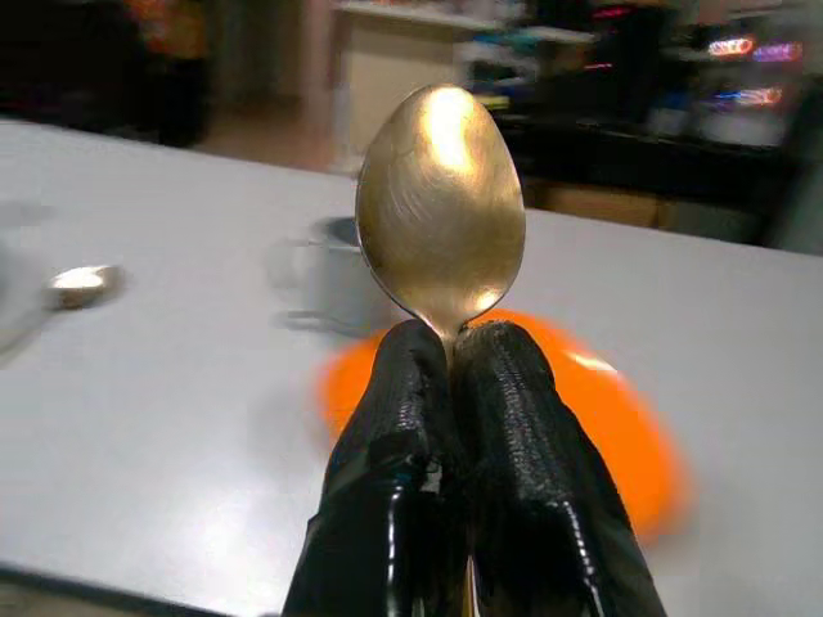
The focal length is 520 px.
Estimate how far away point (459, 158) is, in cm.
11.6
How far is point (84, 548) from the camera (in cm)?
24.9
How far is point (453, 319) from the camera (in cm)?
11.3
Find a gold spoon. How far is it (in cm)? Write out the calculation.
Location: (440, 207)
Edges: (379, 131), (508, 290)
Size in the image = √((508 - 379)² + (290 - 131)²) = 205 px
True size ≈ 4.6 cm
Distance = focal length · true size / size in the image = 520 · 4.6 / 205 = 11.7 cm
